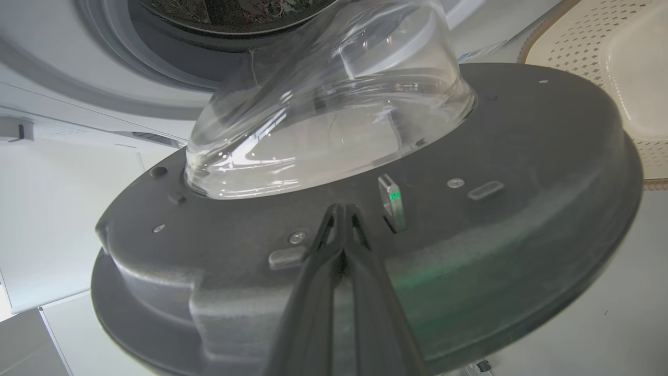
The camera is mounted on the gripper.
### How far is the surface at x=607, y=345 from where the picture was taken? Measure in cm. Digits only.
43.0

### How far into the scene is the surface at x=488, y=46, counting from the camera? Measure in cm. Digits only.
41.3

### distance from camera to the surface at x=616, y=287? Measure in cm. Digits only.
41.7

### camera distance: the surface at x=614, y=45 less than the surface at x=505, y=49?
Yes

